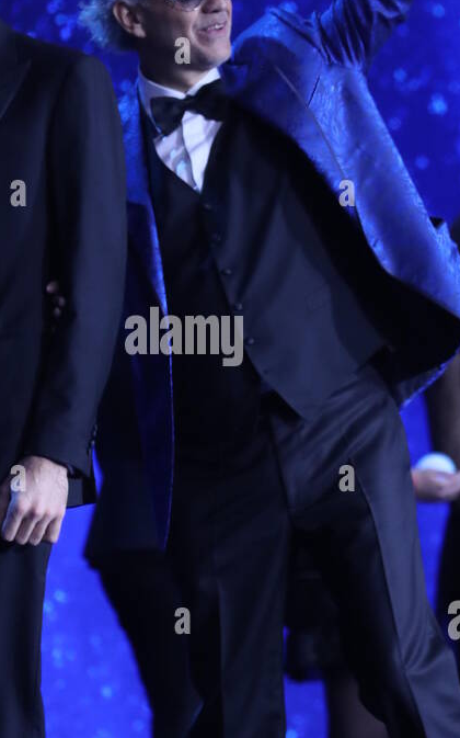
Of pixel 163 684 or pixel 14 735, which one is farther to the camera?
pixel 163 684

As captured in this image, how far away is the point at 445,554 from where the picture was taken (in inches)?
388

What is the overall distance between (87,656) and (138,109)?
3.84 meters

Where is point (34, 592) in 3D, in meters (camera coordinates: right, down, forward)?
(-0.29, 0.33, 6.10)

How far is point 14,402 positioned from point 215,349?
0.83m

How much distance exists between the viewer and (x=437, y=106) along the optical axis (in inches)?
441

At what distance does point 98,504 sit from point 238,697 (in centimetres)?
196

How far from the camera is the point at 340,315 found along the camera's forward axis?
22.8ft

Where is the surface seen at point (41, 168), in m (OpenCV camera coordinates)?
(-0.29, -0.31, 6.25)

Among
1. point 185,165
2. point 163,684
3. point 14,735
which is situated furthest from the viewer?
point 163,684

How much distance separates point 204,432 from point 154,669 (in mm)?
1795

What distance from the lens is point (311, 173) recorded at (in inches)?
279

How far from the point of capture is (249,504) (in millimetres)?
6812

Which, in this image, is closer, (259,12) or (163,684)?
(163,684)

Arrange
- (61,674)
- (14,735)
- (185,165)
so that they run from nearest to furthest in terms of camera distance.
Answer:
(14,735)
(185,165)
(61,674)

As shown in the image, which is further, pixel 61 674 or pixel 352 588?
pixel 61 674

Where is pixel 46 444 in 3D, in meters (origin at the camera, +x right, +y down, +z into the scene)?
(-0.27, 0.11, 5.99)

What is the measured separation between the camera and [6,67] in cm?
639

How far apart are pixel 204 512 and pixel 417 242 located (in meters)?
0.58

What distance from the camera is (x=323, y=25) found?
7259mm

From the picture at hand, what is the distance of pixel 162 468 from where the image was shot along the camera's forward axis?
6.87 metres

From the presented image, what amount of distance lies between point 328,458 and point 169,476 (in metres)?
0.27

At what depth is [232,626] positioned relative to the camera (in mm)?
6745
